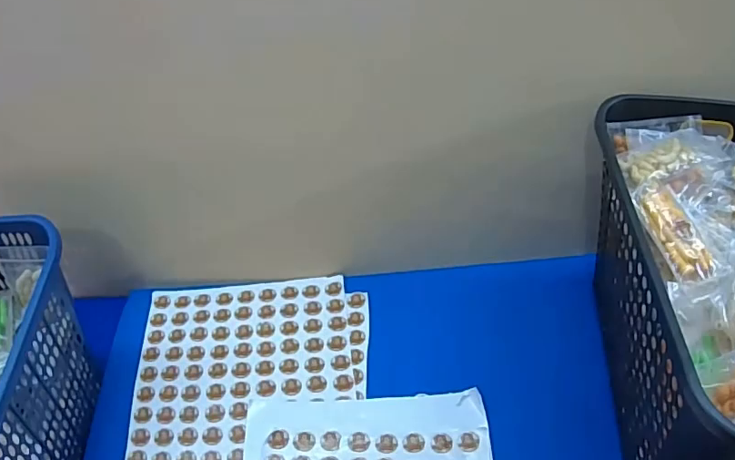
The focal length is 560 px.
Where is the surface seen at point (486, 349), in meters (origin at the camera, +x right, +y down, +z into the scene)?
(0.189, 0.188, 0.856)

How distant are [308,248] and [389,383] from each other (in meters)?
0.248

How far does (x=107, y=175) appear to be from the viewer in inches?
32.79

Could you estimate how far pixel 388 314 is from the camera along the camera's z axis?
922 millimetres

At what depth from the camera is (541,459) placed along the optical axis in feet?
2.332

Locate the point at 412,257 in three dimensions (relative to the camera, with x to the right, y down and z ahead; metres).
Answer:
(0.075, 0.045, 0.919)

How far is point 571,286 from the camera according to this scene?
93.6 centimetres

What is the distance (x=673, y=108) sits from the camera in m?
0.747

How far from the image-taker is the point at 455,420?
777 millimetres

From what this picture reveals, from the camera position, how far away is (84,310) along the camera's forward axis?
100.4 centimetres

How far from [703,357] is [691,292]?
0.077m

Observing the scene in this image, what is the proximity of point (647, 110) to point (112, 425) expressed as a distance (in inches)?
37.15

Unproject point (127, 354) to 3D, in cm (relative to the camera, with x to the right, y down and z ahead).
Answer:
(-40.8, 21.1, 87.5)

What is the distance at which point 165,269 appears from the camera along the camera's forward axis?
3.128 feet

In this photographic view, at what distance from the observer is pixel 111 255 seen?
936 mm
